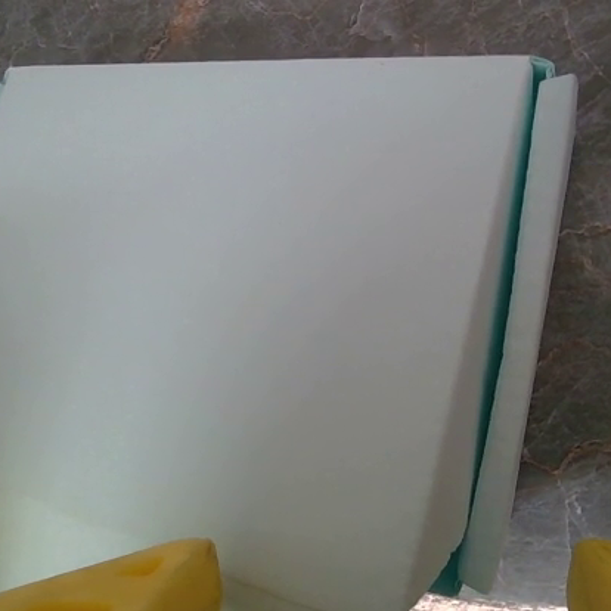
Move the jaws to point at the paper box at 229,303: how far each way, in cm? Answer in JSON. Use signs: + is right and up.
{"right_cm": -3.3, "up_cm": 3.0}
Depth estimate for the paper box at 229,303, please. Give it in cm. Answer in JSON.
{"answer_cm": 11.6}
